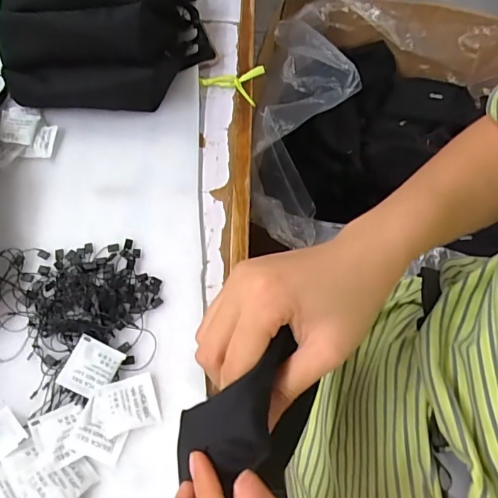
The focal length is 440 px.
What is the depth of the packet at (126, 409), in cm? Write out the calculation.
Endpoints: (91, 418), (156, 397)
True size: about 5.3 cm
Size in the image = sqrt((156 - 91)^2 + (418 - 397)^2) = 68 px
Distance from the camera = focal length * true size / size in the image = 440 * 5.3 / 68 = 34.3 cm
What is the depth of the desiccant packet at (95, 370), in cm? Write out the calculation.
Endpoints: (104, 344), (75, 393)
True size: about 4.6 cm
Size in the image = sqrt((104 - 75)^2 + (393 - 344)^2) = 57 px
Distance from the camera = focal length * true size / size in the image = 440 * 4.6 / 57 = 35.5 cm
